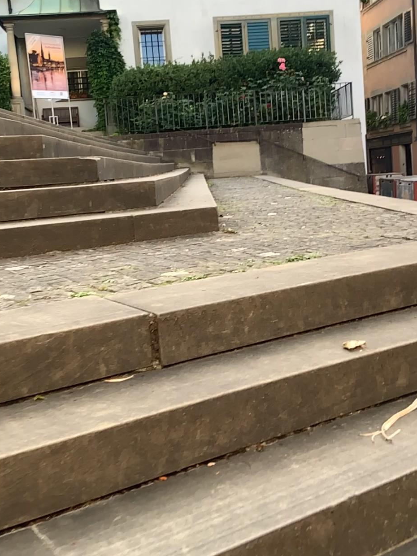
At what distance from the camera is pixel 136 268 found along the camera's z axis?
2.57 metres

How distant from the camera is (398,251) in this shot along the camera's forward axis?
8.35 feet

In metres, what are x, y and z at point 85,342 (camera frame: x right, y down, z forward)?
(-0.31, 0.16, 1.82)

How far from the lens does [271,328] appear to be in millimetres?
2113

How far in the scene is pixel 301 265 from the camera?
2377 millimetres

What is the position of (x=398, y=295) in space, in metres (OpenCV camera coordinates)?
(0.64, 0.06, 2.40)

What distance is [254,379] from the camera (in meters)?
1.73

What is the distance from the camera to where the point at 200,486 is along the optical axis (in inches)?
60.7

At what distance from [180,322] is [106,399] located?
1.17ft

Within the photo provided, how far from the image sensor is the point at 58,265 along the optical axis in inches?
108

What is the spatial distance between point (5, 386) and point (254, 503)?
0.65m

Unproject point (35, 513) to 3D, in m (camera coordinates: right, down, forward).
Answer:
(-0.34, 0.47, 1.47)

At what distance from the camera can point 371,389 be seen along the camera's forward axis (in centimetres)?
195

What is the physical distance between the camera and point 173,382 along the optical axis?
5.81 ft
